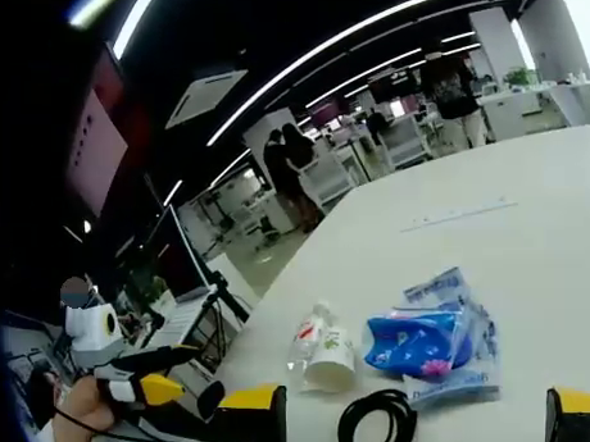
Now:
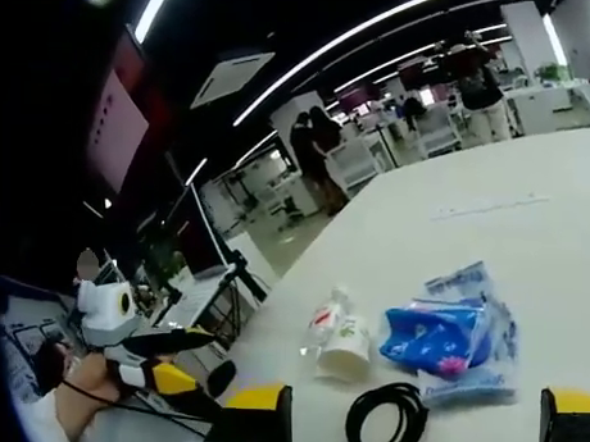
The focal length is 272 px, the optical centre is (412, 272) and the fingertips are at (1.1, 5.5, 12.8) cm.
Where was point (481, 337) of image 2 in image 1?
[461, 339]
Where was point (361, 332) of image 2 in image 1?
[344, 343]
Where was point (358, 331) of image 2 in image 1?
[342, 342]
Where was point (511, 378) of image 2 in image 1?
[494, 375]
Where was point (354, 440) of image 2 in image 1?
out of view
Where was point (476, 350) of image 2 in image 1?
[457, 352]
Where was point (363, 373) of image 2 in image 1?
[350, 383]
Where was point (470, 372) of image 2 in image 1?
[453, 372]
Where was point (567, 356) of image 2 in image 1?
[547, 352]
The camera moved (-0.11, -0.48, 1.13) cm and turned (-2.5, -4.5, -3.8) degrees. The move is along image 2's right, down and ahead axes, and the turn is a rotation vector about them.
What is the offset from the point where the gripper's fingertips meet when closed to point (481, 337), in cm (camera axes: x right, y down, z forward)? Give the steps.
In image 1: (461, 339)
Lens distortion: small
Corrected for the turn = (461, 339) rotated by (2.5, 4.5, 3.8) degrees = (479, 331)
Shift in y = 331 − 337 = -6 px, too small to triangulate
Estimated depth ≈ 31.4 cm
Right of the camera ≈ 8.2 cm
Down from the camera ≈ 7.8 cm
Offset = (right, down, depth) − fingertips = (8.2, 7.8, 31.4) − (1.1, 5.5, 12.8) = (7.1, 2.3, 18.6) cm
If I closed now, would that point be between the fingertips? no
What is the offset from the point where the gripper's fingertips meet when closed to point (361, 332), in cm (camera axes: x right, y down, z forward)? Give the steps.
In image 1: (344, 343)
Lens distortion: small
Corrected for the turn = (344, 343) rotated by (2.5, 4.5, 3.8) degrees = (363, 326)
Shift in y = 326 − 332 = -6 px, too small to triangulate
Estimated depth ≈ 37.6 cm
Right of the camera ≈ -7.4 cm
Down from the camera ≈ 8.5 cm
Offset = (right, down, depth) − fingertips = (-7.4, 8.5, 37.6) − (1.1, 5.5, 12.8) = (-8.5, 3.0, 24.8) cm
If I closed now, would that point be between the fingertips? no
